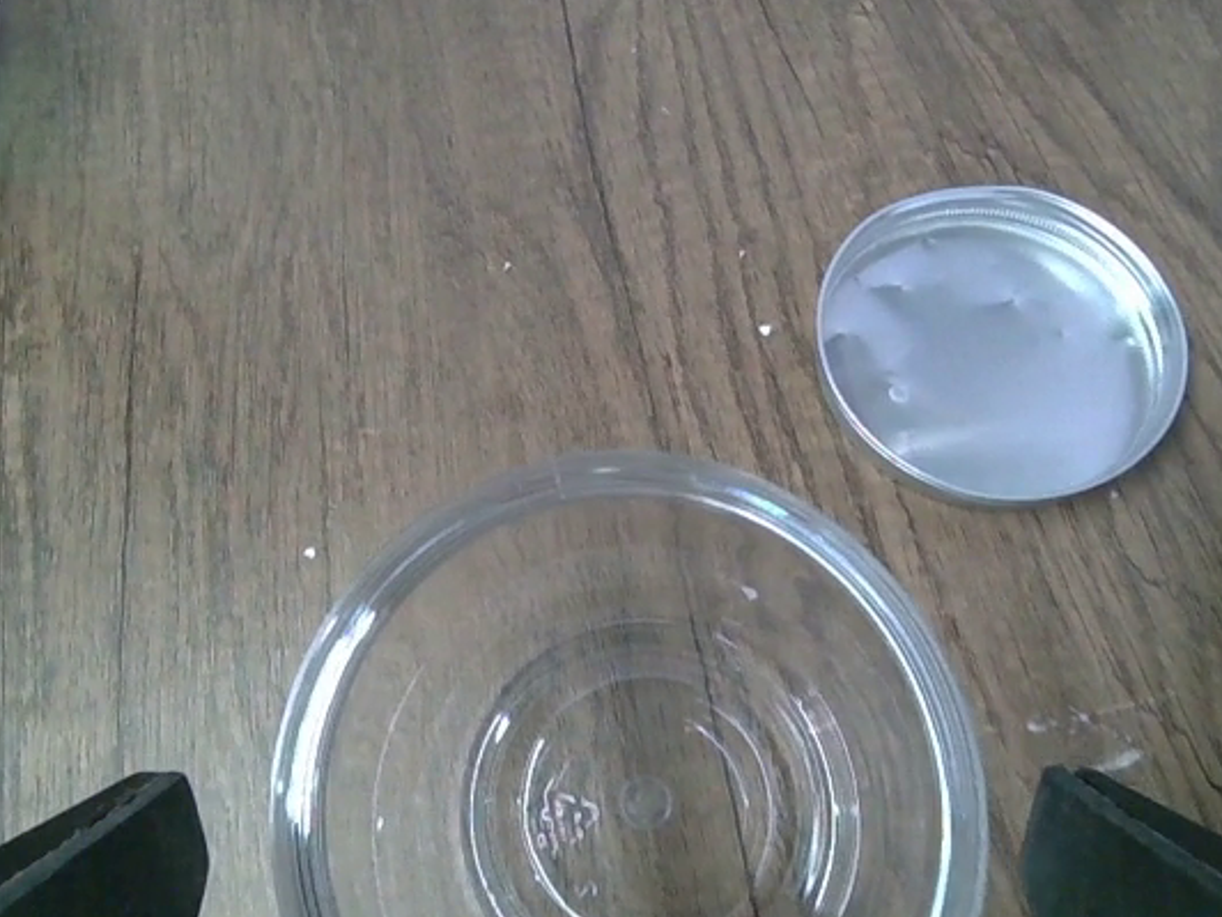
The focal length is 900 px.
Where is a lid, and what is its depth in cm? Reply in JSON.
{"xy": [1002, 345], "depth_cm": 22.4}
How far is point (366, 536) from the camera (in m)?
0.222
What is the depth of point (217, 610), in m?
0.218
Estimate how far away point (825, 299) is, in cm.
22.7
